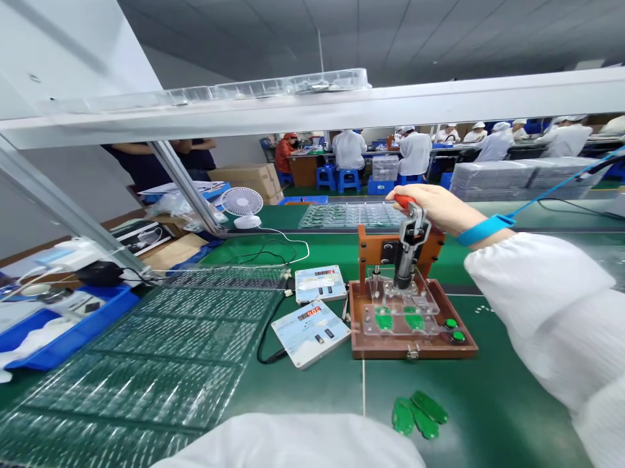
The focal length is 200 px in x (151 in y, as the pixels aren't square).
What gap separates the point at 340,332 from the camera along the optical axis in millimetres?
382

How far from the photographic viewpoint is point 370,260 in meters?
0.313

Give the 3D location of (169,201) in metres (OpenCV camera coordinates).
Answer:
(-0.589, -0.180, 0.934)

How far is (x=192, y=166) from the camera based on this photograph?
2.322 m

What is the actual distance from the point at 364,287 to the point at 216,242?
77.2cm

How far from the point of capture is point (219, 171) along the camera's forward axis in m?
2.048

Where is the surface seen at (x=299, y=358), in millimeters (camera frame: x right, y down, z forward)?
(-19, 282, 352)

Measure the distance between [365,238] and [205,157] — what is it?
269.0cm

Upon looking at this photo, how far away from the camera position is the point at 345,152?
3.305 m

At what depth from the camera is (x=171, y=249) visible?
0.872 m

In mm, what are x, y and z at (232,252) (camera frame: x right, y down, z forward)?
(-358, 112, 991)

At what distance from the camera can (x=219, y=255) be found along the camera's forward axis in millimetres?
972

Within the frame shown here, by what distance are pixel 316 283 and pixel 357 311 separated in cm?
14.7

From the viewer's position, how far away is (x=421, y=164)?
9.838 feet

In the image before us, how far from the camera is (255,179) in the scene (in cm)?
211.5

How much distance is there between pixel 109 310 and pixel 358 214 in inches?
34.93
